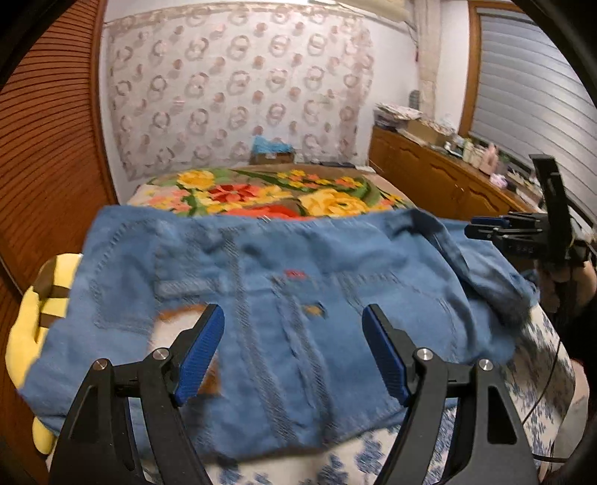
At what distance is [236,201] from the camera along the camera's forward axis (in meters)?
0.941

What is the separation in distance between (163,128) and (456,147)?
2319 millimetres

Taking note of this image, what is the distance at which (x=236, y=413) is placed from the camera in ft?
0.364

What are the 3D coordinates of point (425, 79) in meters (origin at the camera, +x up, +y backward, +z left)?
(1.512, -1.361, -1.176)

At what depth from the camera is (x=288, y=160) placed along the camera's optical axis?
1685 millimetres

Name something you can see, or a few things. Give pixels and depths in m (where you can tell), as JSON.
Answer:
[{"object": "cardboard box", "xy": [270, 156], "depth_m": 1.671}, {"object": "window blind", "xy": [530, 100]}, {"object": "jeans", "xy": [261, 283], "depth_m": 0.192}, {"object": "low wooden cabinet", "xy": [440, 178], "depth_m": 1.314}, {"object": "pale curtain", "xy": [239, 85], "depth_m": 1.428}, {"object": "flowered blanket", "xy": [261, 193], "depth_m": 1.008}]

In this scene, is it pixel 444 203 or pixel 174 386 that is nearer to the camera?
pixel 174 386

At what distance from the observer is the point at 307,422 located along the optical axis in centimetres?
12.1

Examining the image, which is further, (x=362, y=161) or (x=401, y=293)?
(x=362, y=161)

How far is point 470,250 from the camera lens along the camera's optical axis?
1.049ft

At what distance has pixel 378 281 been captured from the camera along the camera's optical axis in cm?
22.3

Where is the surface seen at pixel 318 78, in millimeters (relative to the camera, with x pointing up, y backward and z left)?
(1414, -1511, -210)

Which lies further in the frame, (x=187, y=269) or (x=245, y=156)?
(x=245, y=156)

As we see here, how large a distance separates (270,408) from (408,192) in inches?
75.30

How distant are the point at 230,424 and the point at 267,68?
1999 millimetres

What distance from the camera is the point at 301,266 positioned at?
0.218m

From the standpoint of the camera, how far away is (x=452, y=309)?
19.0cm

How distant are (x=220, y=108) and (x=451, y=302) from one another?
6.221 feet
